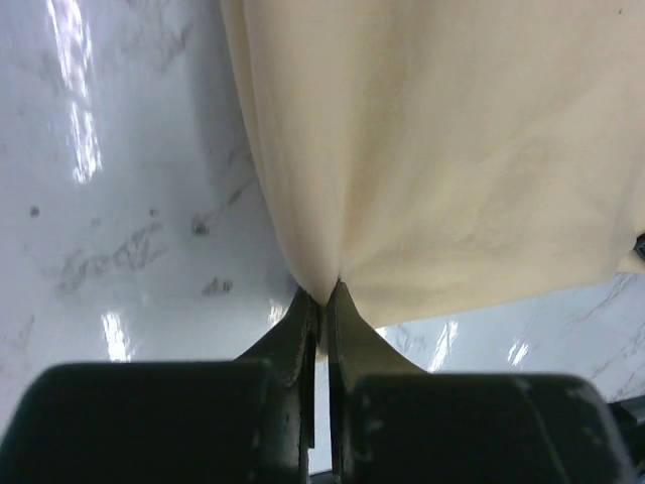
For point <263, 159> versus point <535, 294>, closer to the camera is point <263, 159>.
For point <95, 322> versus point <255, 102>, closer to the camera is point <255, 102>.
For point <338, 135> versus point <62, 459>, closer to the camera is point <62, 459>.
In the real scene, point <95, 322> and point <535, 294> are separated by 0.18 m, point to point.
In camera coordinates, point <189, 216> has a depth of 0.12 m.
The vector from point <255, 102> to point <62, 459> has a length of 0.10 m.
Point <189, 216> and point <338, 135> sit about 0.05 m from each other.
